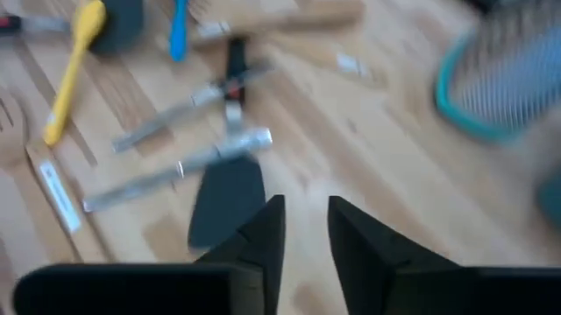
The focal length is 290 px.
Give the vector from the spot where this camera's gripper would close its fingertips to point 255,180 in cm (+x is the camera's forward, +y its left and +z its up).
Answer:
(20.8, 3.8, -0.6)

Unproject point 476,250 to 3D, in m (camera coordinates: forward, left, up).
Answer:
(0.320, -0.222, -0.105)

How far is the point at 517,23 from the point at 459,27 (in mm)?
178

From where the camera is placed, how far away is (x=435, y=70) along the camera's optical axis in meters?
0.403

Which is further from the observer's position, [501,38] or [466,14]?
[466,14]

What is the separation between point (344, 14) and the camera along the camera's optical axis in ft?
1.391

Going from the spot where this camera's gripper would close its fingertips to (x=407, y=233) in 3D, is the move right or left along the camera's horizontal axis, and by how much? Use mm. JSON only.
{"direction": "right", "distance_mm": 134}

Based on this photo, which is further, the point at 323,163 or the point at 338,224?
the point at 323,163

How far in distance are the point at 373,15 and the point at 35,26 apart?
0.475 m

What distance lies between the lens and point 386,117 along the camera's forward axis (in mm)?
374

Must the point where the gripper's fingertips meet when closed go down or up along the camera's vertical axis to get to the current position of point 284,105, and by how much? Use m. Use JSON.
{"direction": "up", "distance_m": 0.088}

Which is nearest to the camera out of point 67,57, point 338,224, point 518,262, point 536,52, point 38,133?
point 338,224

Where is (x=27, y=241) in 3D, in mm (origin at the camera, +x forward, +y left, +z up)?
(302, 270, -88)

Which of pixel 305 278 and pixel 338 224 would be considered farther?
pixel 305 278

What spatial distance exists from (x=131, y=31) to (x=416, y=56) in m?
0.393

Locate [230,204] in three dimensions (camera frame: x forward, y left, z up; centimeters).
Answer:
(29.6, 5.1, -4.8)

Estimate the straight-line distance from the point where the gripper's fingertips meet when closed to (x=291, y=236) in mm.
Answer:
220

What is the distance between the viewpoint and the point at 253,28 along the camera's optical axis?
399 millimetres

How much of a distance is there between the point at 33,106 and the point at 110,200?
0.553ft

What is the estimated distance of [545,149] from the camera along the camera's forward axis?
0.366m

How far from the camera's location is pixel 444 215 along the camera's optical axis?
1.092 ft

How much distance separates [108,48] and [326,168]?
12.56 inches

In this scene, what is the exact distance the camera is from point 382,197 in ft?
1.106

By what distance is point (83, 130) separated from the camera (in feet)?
1.146

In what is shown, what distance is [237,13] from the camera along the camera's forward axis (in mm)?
413

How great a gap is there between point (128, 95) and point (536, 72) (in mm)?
457

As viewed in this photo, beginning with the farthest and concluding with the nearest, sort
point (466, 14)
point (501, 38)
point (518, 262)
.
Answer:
point (466, 14)
point (518, 262)
point (501, 38)
